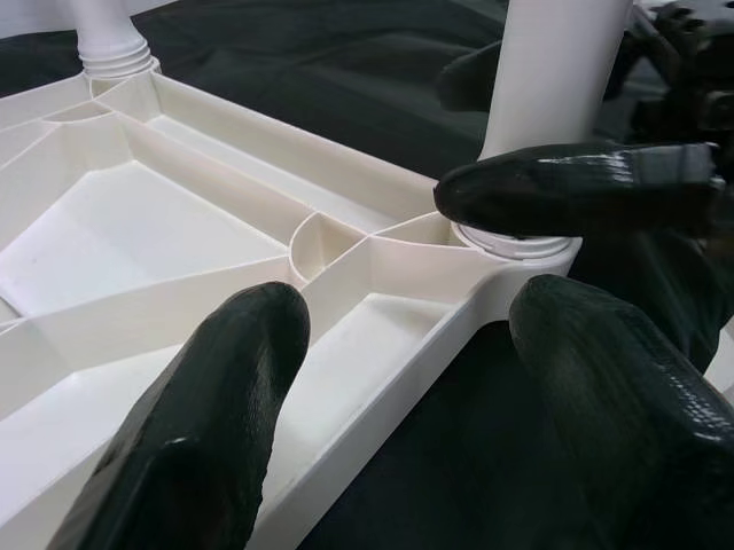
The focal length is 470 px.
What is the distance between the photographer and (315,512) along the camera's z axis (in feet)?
0.42

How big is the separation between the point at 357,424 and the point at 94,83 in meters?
0.29

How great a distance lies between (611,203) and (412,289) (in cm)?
8.1

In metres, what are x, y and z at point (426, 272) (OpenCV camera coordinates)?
(0.020, -0.001, 0.178)

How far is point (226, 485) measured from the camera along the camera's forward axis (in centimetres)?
6.1

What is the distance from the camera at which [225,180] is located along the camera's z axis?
0.24 meters

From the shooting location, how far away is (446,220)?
0.19m

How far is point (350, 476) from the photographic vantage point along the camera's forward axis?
0.14 metres

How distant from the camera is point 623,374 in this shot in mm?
65

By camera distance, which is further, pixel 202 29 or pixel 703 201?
pixel 202 29

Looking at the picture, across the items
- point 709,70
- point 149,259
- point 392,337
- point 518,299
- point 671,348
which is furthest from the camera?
point 149,259

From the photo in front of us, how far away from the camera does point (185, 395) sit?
0.198 feet

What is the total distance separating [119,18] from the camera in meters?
0.29

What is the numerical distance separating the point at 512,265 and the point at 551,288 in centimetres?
7.7

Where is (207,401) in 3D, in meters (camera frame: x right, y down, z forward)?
(-0.022, 0.017, 0.060)

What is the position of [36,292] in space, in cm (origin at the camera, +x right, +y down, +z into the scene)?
(-14.1, 0.8, 19.0)

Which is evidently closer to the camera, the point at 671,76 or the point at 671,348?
the point at 671,348

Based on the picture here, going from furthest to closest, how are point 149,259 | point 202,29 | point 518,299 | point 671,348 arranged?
1. point 202,29
2. point 149,259
3. point 518,299
4. point 671,348

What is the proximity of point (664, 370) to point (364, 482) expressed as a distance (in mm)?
105

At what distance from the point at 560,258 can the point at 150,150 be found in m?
0.23

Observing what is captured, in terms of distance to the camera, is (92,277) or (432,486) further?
(92,277)

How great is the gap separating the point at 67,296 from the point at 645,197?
0.21m

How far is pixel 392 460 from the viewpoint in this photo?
14.8 centimetres
